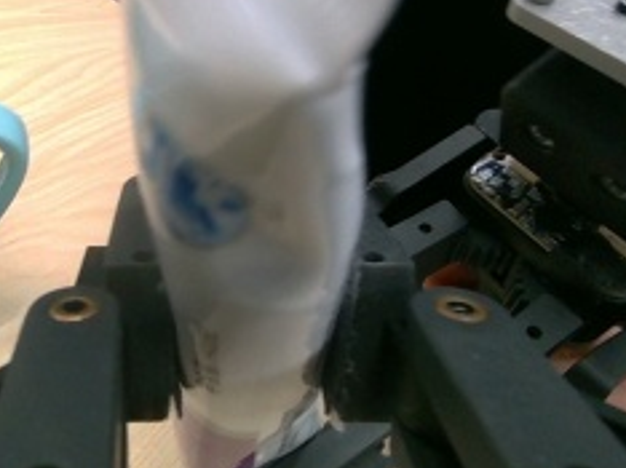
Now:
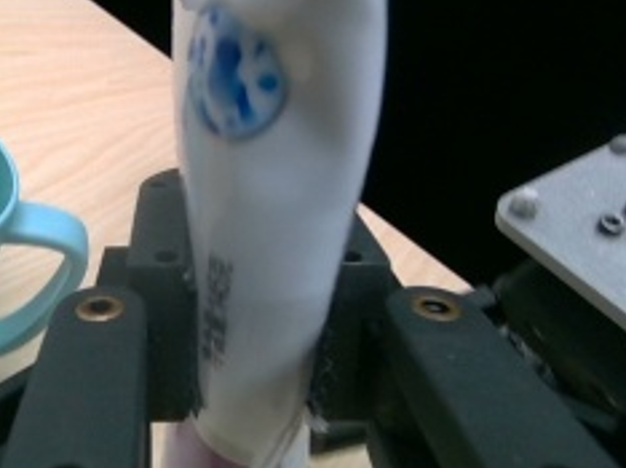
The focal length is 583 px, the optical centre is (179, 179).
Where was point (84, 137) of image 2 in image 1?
[15, 63]
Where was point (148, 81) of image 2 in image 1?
[84, 13]
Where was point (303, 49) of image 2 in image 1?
moved
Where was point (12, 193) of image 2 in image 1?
out of view
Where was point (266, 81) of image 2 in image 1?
moved
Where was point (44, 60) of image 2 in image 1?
out of view
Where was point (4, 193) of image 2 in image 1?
out of view
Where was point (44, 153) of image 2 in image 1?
out of view
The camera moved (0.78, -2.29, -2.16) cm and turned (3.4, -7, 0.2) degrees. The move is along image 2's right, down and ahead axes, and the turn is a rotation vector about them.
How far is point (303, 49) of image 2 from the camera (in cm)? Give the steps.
Same point in image 1: it moved, so can't triangulate
Depth by eye ~ 5.9 cm
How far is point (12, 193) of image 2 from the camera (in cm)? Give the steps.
Same point in image 1: out of view, so can't triangulate
Depth by eye ~ 18.1 cm
